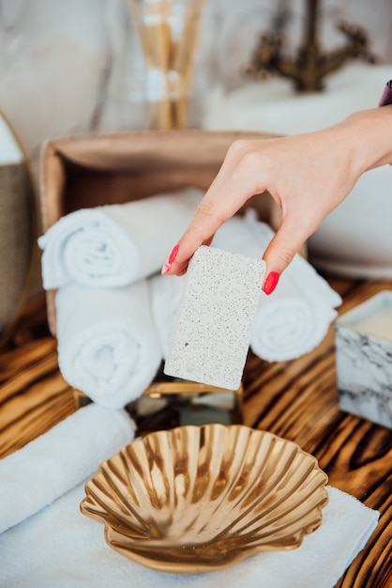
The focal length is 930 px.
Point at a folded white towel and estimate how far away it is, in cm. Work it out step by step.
Pixel: (115, 239)
Edge pixels: (42, 268), (202, 196)
Size in the image = √((202 - 42)² + (268 - 196)²) = 175 px
Physical size ≈ 14.5 cm
Depth = focal length · physical size / size in the image = 930 · 14.5 / 175 = 77.1 cm
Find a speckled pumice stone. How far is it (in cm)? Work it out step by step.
Pixel: (215, 318)
Edge pixels: (202, 382), (230, 253)
Size in the image = √((230 - 202)² + (382 - 253)²) = 132 px
Physical size ≈ 8.7 cm
Depth = focal length · physical size / size in the image = 930 · 8.7 / 132 = 61.3 cm
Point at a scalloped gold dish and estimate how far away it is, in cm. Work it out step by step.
Pixel: (206, 497)
Edge pixels: (81, 506), (324, 487)
Size in the image = √((324 - 81)² + (506 - 487)²) = 244 px
Physical size ≈ 16.4 cm
Depth = focal length · physical size / size in the image = 930 · 16.4 / 244 = 62.5 cm
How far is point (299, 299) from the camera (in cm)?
75.9
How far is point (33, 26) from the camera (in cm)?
96.0
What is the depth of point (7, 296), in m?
0.874
